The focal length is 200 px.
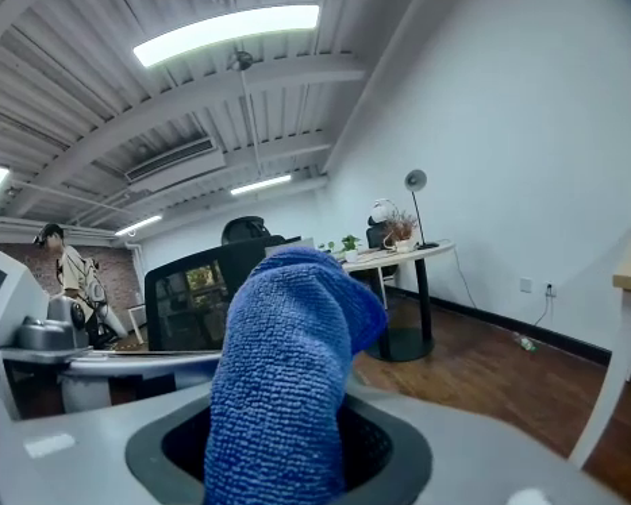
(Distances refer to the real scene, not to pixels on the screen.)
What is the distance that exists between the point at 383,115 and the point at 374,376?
266.9cm

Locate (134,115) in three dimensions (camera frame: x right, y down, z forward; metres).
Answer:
(-1.852, -1.599, 1.498)

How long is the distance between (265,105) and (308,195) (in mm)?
2630

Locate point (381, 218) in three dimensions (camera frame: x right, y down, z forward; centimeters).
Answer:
(49.8, -26.2, 154.5)

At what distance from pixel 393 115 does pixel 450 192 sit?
3.498ft

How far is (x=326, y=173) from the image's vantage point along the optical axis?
4765 mm

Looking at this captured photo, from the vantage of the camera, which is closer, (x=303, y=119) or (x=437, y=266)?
(x=437, y=266)

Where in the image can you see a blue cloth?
(280, 384)

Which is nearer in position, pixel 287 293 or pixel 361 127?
pixel 287 293

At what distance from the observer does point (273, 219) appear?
15.929ft

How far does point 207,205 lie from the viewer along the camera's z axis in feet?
14.552

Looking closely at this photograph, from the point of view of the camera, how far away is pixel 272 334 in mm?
61

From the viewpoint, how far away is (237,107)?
7.787 ft

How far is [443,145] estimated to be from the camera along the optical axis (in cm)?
162.8

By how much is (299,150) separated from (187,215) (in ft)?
9.765

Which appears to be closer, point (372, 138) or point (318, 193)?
point (372, 138)

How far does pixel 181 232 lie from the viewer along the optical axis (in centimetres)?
440.8

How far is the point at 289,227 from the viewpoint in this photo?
4.925 m
